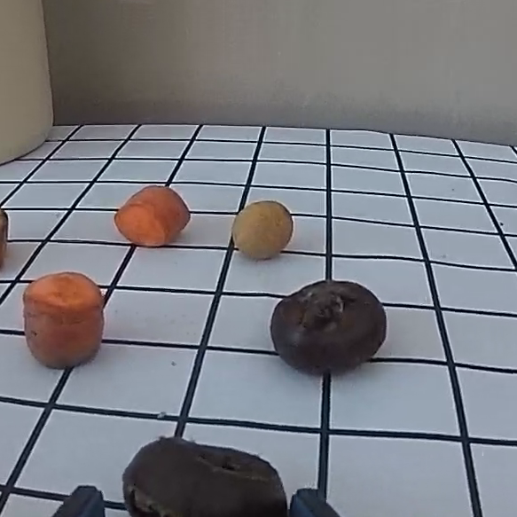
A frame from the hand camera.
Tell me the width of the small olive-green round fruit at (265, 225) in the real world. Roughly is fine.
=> 1 inch
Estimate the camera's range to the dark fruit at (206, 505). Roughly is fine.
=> 5 inches
